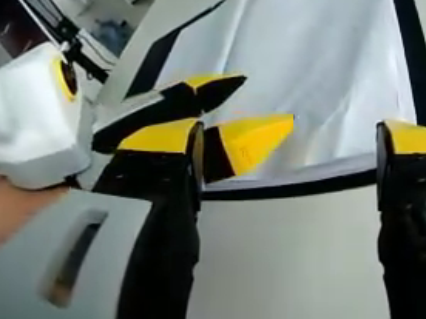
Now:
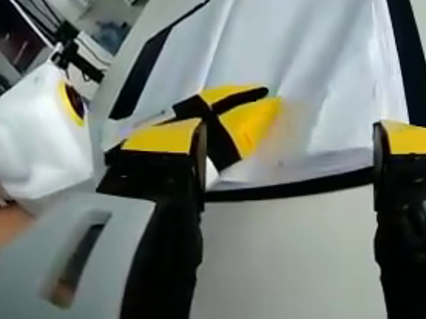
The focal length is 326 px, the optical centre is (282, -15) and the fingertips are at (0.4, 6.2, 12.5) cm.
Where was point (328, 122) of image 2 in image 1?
[338, 128]
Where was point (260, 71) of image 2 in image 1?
[271, 77]
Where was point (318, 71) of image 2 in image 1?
[329, 79]
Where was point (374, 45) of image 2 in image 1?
[385, 55]
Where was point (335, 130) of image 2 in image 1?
[345, 135]
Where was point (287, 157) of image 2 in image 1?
[294, 160]
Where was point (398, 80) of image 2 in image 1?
[407, 87]
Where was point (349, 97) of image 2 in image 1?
[360, 105]
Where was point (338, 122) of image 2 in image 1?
[348, 128]
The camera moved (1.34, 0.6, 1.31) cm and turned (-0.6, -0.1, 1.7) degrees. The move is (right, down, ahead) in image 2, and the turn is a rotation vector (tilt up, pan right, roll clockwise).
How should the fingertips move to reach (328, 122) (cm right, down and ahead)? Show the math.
Same point in image 1: (338, 128)
Lens distortion: too large to triangulate
Estimated depth: about 16.7 cm
Right of the camera: about 2.6 cm
Down from the camera: about 7.6 cm
Offset = (right, down, depth) - fingertips = (2.6, 7.6, 16.7) - (0.4, 6.2, 12.5) = (2.2, 1.4, 4.2) cm
Would closing now pinch that exact spot? no
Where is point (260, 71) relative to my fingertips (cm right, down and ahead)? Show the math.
Same point in image 1: (271, 77)
Lens distortion: too large to triangulate
Estimated depth: about 25.5 cm
Right of the camera: about -1.8 cm
Down from the camera: about 7.0 cm
Offset = (right, down, depth) - fingertips = (-1.8, 7.0, 25.5) - (0.4, 6.2, 12.5) = (-2.2, 0.8, 13.0) cm
Would closing now pinch that exact spot? no
